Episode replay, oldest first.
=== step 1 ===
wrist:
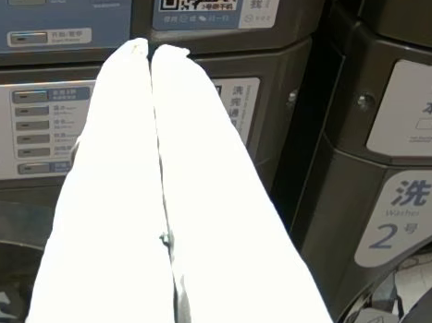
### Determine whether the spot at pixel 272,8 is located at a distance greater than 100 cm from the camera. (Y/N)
N.

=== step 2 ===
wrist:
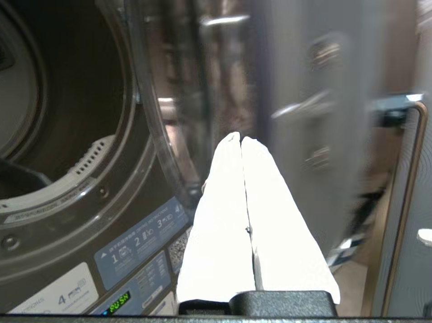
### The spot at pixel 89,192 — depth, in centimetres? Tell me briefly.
54.7 cm or so.

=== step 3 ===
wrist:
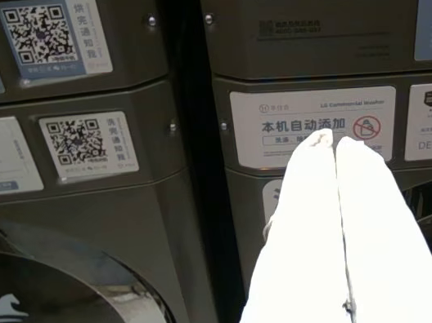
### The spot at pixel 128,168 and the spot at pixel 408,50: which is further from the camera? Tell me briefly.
The spot at pixel 128,168.

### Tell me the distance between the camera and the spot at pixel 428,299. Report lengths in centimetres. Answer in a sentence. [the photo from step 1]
It's about 83.8 cm away.

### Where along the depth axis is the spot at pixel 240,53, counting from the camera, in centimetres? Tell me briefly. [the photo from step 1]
51.7 cm.

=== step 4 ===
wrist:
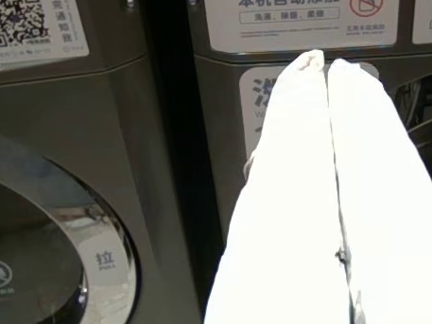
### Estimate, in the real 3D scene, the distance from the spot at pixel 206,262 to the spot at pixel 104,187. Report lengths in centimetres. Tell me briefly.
roughly 23.2 cm

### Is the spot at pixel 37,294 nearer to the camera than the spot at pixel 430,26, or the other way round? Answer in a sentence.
The spot at pixel 430,26 is in front.

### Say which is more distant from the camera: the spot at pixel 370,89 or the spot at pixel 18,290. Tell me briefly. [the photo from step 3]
The spot at pixel 18,290, I'd say.

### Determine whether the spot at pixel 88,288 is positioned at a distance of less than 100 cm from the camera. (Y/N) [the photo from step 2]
Y.

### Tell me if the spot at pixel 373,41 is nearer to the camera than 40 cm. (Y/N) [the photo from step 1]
N.

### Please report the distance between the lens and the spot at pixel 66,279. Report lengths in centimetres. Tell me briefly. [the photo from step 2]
Roughly 49.7 cm.

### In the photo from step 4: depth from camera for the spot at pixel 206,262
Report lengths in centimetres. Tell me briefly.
Depth: 93.5 cm.

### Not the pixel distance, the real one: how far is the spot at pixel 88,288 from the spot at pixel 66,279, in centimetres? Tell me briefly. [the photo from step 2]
5.2 cm

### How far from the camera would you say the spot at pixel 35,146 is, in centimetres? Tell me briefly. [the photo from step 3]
Looks like 66.8 cm.

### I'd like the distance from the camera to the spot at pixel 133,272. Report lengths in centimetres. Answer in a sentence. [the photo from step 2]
The camera is 62.1 cm from the spot at pixel 133,272.

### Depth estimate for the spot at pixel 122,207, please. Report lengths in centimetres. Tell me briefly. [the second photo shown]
58.5 cm.

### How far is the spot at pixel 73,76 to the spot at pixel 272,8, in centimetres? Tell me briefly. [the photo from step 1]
Somewhere around 16.7 cm.

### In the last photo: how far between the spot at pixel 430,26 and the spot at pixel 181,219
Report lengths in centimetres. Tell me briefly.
approx 41.8 cm

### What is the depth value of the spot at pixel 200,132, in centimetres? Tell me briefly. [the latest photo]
Depth: 79.4 cm.

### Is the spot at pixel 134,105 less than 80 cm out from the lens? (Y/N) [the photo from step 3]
Y.

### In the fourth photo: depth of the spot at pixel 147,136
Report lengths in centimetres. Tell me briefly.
About 74.6 cm.

